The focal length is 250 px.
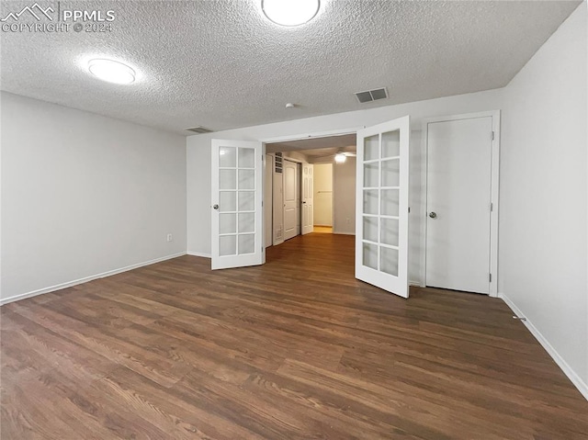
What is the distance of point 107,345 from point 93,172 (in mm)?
2600

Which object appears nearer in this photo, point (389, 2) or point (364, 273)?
point (389, 2)

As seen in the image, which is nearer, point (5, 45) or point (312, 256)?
point (5, 45)

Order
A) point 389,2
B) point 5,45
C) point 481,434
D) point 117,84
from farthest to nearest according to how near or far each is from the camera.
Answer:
point 117,84, point 5,45, point 389,2, point 481,434

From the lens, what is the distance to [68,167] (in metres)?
3.19

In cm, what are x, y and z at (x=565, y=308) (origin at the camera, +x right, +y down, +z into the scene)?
(176, 57, 162)

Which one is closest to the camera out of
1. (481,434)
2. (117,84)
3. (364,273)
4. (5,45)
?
(481,434)

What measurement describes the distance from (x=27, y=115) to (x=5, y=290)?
195cm

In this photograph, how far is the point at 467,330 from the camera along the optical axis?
2.12 metres

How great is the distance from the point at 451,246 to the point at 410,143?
1312 millimetres

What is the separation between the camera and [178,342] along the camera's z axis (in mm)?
1982

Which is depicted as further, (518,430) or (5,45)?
(5,45)

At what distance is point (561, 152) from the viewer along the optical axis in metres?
1.67

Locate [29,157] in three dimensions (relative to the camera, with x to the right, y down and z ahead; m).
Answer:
(-3.01, -0.71, 2.84)

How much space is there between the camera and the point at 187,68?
2.25m

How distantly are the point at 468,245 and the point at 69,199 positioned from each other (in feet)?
16.3

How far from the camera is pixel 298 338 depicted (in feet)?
6.62

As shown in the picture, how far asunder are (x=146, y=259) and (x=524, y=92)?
5281 millimetres

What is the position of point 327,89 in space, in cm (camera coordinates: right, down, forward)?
(36, -142, 271)

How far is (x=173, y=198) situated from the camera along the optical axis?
15.3 ft

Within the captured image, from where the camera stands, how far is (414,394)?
143 centimetres

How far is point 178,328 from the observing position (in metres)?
2.19

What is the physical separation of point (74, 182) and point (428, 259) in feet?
15.2
